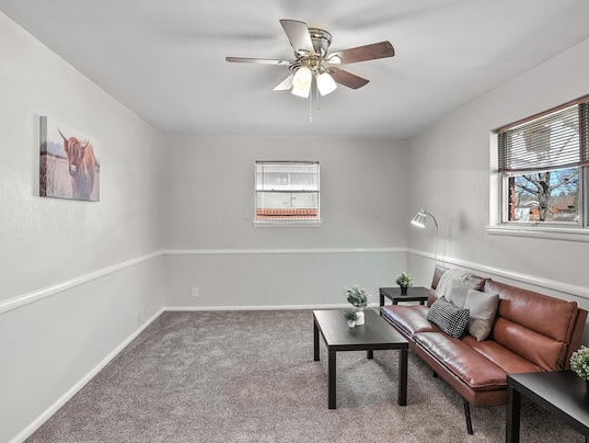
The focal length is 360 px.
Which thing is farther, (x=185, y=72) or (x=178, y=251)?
(x=178, y=251)

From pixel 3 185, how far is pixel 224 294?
3.39 m

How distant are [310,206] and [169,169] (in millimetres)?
2064

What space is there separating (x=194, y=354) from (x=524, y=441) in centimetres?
270

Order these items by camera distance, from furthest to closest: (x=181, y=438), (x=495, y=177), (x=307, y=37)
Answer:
(x=495, y=177) > (x=181, y=438) > (x=307, y=37)

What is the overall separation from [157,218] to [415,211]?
140 inches

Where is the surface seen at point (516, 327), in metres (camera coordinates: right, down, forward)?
(1.58, 0.75, 2.61)

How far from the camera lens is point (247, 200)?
513 cm

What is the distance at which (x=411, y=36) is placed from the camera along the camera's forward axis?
2247 mm

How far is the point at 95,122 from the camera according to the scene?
3093mm

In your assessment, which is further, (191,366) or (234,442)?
(191,366)

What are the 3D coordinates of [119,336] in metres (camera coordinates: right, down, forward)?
(-1.73, 1.13, 3.63)

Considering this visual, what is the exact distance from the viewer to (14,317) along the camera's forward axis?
215 centimetres

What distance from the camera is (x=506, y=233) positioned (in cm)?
309

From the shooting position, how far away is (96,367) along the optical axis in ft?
10.3

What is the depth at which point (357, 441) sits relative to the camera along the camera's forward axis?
2215 millimetres

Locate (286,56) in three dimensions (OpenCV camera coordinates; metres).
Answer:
(-0.06, -1.19, 2.55)

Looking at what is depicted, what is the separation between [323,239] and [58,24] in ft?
12.8

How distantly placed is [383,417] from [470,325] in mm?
1015

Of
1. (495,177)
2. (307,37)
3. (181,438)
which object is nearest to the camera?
(307,37)

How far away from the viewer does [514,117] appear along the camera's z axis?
117 inches

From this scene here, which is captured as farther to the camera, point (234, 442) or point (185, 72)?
point (185, 72)

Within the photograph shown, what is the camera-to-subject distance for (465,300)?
3037 mm
